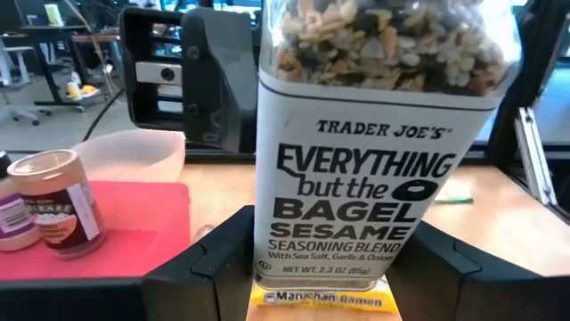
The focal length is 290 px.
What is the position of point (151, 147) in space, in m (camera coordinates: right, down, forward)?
(-0.233, -0.027, 0.495)

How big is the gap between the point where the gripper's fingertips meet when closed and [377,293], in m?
0.19

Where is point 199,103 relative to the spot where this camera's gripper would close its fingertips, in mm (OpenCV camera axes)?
(-49, -46, 20)

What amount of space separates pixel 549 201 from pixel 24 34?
4.42m

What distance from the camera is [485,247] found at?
1.089ft

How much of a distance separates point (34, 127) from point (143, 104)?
403.5 cm

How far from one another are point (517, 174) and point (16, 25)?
447.4 centimetres

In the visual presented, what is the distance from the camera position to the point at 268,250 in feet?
0.27

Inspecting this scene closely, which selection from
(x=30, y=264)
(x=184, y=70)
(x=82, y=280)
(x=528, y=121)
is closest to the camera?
(x=82, y=280)

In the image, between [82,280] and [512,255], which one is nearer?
[82,280]

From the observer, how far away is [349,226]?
74mm

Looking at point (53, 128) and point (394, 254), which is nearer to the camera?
point (394, 254)

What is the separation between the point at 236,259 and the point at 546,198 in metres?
0.51

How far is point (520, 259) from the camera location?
0.32m

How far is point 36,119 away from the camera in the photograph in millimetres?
3119

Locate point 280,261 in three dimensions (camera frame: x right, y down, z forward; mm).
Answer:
(-2, 29, 85)

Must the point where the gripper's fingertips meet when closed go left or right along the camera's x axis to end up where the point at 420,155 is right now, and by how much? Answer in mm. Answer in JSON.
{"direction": "right", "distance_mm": 17}

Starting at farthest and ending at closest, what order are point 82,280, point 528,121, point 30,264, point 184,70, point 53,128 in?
point 53,128, point 528,121, point 30,264, point 184,70, point 82,280

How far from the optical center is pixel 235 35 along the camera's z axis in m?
0.12

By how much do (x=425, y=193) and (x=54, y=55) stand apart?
4.61 metres

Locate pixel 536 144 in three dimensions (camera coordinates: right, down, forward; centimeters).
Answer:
(37.7, -2.9, 43.2)

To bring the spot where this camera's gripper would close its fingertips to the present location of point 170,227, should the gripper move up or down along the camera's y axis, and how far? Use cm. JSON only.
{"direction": "down", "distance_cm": 4.5}

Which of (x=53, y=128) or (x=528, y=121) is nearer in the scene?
(x=528, y=121)

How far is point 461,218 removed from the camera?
1.248 feet

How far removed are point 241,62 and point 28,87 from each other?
15.319 ft

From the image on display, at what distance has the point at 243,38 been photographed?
114 mm

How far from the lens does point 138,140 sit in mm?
497
